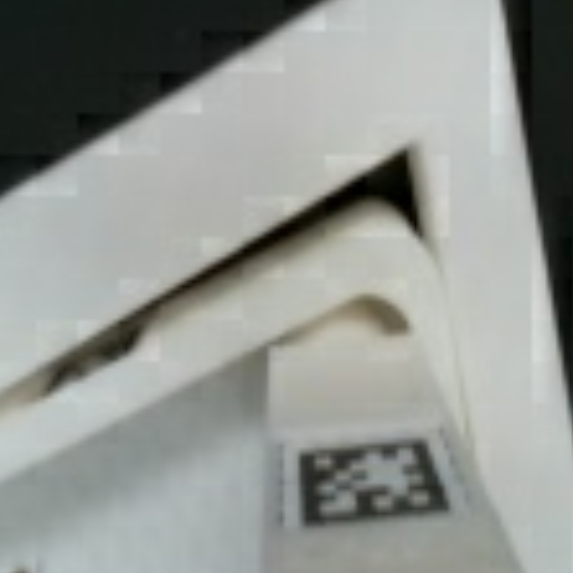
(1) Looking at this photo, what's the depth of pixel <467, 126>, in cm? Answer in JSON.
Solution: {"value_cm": 16.4}
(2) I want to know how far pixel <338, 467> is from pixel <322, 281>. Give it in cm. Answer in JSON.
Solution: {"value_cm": 4.4}
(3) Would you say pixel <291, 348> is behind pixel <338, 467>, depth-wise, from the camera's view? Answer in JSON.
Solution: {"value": true}
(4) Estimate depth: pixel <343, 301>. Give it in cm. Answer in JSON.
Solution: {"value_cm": 16.8}
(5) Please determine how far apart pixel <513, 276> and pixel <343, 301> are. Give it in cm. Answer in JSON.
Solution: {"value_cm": 3.5}
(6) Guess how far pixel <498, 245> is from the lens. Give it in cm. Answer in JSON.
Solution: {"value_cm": 16.6}
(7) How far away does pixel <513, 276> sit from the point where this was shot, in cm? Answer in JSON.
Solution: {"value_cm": 16.6}
